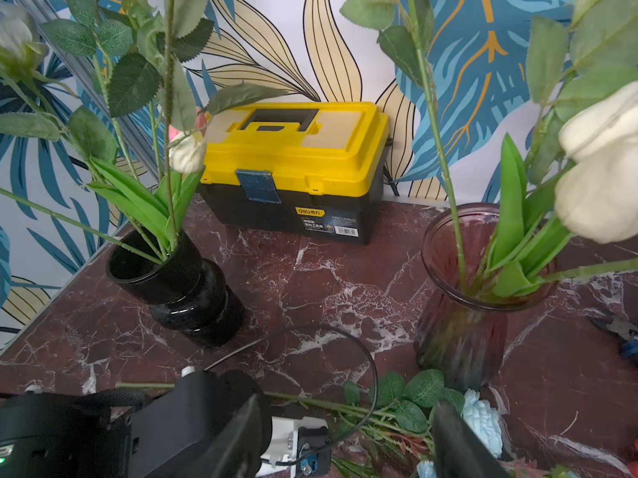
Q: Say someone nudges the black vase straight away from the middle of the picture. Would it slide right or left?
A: left
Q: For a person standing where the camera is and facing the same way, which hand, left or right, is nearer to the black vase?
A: left
